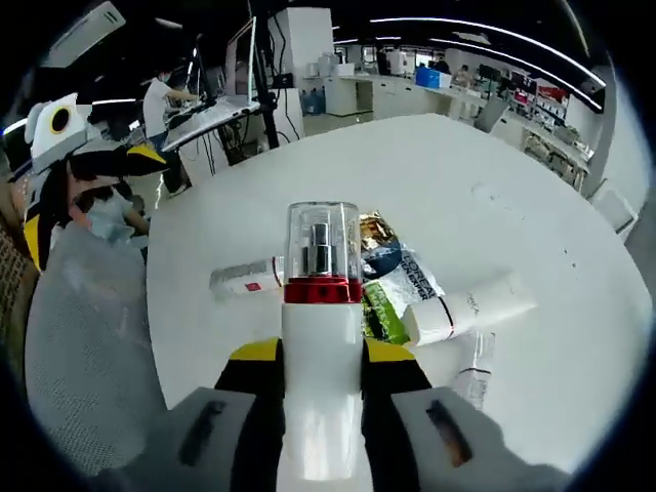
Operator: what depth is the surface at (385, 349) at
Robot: 9.1 cm
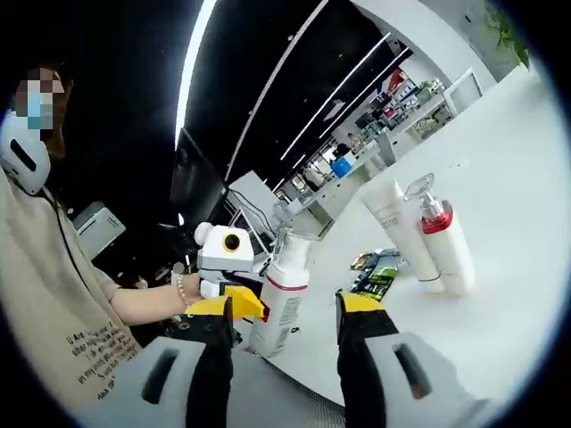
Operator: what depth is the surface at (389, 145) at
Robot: 174.0 cm
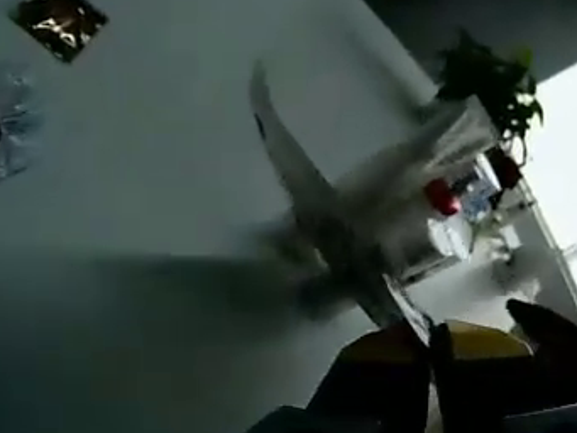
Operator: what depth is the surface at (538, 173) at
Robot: 182.7 cm
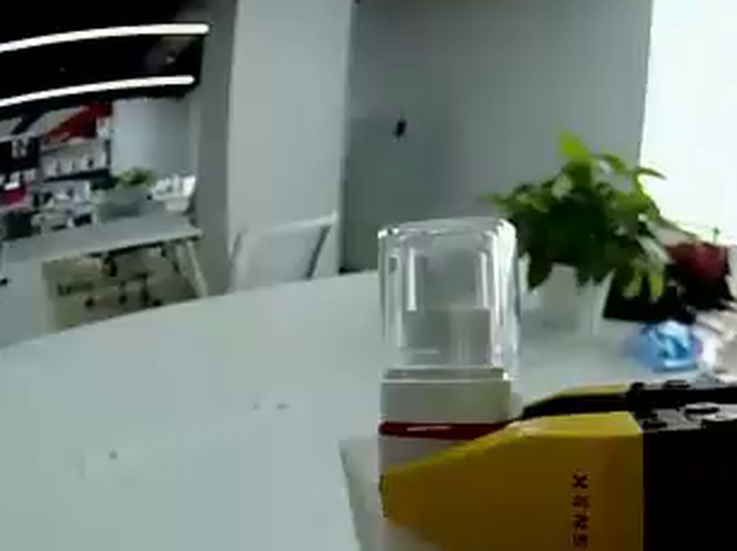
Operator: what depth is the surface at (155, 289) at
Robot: 383.6 cm
